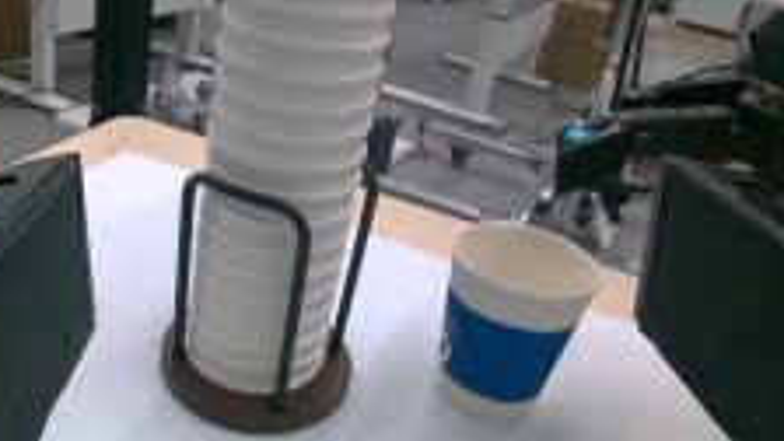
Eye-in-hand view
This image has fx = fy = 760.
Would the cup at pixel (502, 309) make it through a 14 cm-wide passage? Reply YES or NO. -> YES.
